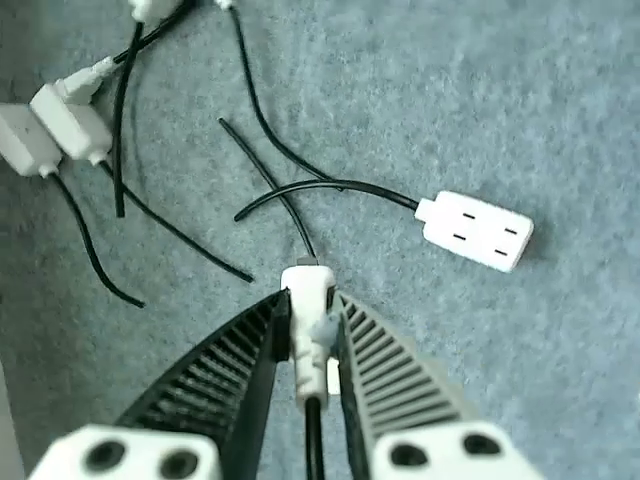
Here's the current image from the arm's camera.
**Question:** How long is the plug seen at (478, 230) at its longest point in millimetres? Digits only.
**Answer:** 55

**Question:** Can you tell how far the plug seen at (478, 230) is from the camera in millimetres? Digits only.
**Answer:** 224

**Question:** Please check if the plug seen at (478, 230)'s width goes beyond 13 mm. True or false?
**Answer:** True.

